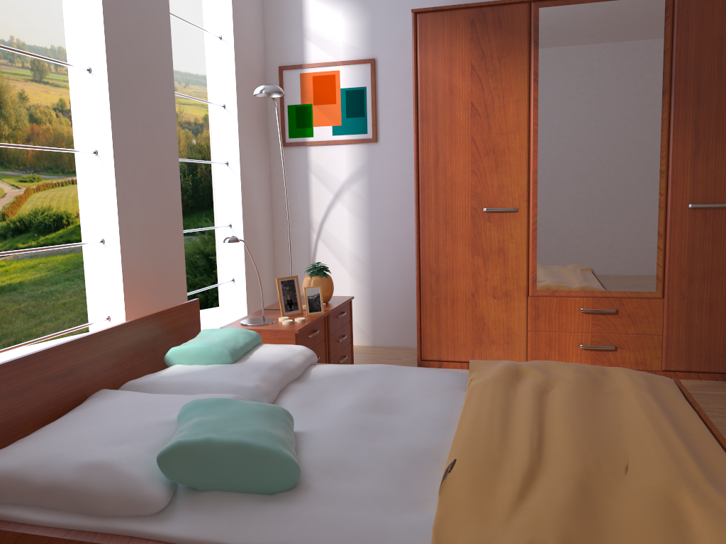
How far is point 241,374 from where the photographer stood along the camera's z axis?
218 cm

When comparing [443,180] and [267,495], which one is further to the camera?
[443,180]

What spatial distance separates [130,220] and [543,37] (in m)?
2.24

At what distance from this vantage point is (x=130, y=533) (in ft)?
4.50

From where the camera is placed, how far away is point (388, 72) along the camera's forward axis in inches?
155

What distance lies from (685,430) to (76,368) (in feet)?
6.18

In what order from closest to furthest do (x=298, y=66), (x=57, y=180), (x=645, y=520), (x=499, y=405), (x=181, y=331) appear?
(x=645, y=520) → (x=499, y=405) → (x=181, y=331) → (x=298, y=66) → (x=57, y=180)

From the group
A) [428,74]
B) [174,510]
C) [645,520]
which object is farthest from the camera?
[428,74]

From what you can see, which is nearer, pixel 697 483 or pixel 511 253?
pixel 697 483

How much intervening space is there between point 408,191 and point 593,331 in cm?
140

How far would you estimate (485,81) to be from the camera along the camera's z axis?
3352 millimetres

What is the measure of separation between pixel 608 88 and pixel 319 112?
1.77 m

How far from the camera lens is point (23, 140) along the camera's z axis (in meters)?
4.51

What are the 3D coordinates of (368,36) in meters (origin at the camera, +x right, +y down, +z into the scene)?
(0.03, -1.48, 3.94)

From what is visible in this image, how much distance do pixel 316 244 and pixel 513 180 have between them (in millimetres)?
1420

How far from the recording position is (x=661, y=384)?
2201 millimetres

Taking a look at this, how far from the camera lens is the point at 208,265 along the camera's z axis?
5.91m

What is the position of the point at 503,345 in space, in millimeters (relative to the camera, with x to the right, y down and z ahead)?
(785, 409, 3507)

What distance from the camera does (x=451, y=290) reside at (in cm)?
354

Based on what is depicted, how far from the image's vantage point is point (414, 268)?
13.3ft

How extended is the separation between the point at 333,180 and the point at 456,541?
123 inches

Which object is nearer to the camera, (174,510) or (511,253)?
(174,510)

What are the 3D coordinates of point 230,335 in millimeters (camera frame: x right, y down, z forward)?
(-525, 252, 2494)
